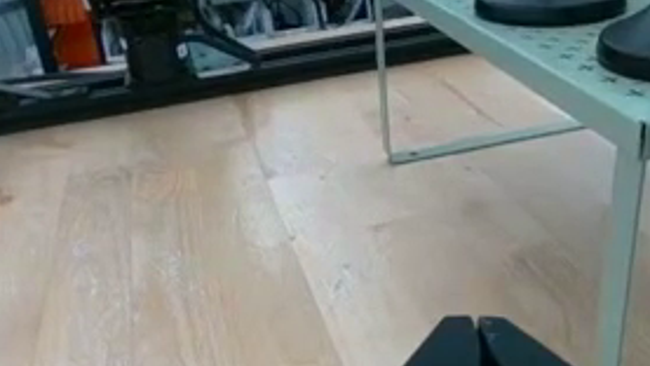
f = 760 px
| the surface at 158,167 depth from viewpoint | 585 millimetres |
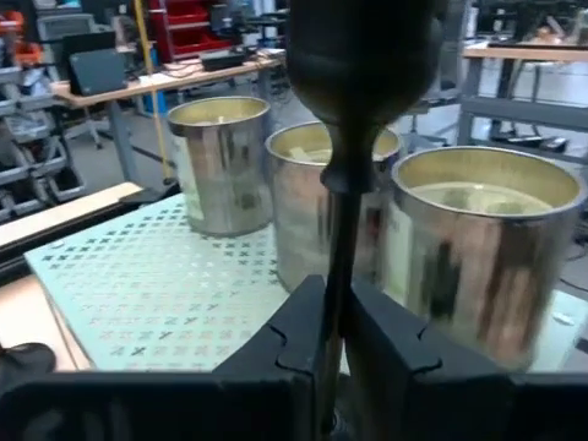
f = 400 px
| the surface at 531,26 depth from viewpoint | 2053 millimetres |
